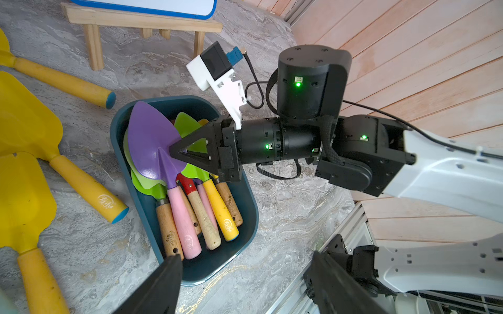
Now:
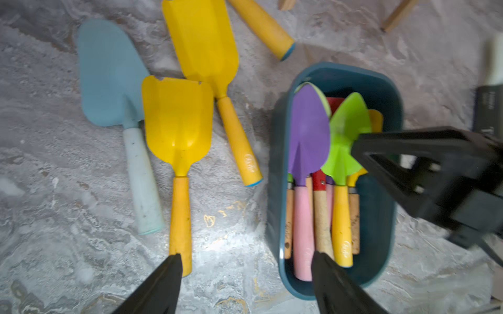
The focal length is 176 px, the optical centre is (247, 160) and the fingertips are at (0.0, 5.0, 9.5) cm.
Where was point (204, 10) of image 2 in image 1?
out of view
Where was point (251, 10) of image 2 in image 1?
[56, 78]
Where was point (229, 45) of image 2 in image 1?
[44, 112]
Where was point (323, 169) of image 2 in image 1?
[186, 175]
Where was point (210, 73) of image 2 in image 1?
[31, 141]
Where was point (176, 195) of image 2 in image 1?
[27, 273]
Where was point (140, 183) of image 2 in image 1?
out of view
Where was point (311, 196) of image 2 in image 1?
[185, 200]
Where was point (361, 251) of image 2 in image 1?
[243, 220]
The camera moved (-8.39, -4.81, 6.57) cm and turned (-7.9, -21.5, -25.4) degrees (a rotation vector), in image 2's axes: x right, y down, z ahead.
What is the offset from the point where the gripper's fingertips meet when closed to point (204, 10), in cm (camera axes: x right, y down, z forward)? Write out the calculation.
In image 1: out of view, so can't triangulate
Estimated depth ≈ 18.3 cm
Right of the camera ≈ -4.4 cm
Down from the camera ≈ -14.7 cm
Offset = (right, down, depth) - fingertips = (-4.4, -14.7, 18.3) - (0.0, 5.0, 9.5) = (-4.4, -19.7, 8.8) cm
If I closed now, would that point be between the fingertips? no
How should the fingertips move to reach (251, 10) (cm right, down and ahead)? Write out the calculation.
In image 1: (56, 78)
Lens distortion: small
With the camera's turn undone = (56, 78) rotated by (7.9, 21.5, 25.4) degrees = (196, 18)
Shift in x = 196 - 251 = -55 px
Pixels from centre = 196 - 247 = -51 px
Depth = (focal length · move right - pixels from centre · move ahead) / shift = (176 · (-8.39) - (-51) · 6.57) / (-55) = (-1476.64 - (-335.07)) / (-55) = -1141.57 / (-55) = 20.8 cm
Right of the camera ≈ 0.5 cm
Down from the camera ≈ -16.6 cm
Offset = (right, down, depth) - fingertips = (0.5, -16.6, 20.8) - (0.0, 5.0, 9.5) = (0.5, -21.6, 11.3) cm
If I closed now, would that point be between the fingertips? no
